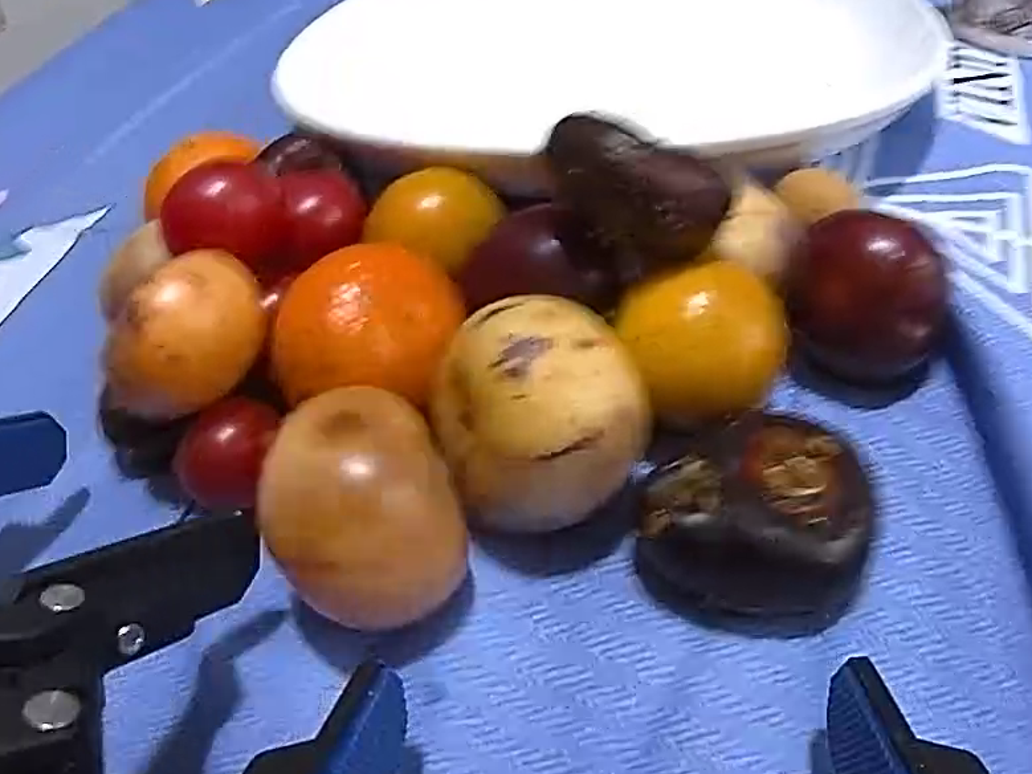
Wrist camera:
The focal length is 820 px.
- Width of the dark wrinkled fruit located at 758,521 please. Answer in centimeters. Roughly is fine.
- 4 cm.
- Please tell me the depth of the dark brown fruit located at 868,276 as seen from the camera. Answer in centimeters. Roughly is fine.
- 17 cm.
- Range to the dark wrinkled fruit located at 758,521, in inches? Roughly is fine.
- 6 in.
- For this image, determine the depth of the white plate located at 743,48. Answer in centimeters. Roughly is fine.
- 31 cm.
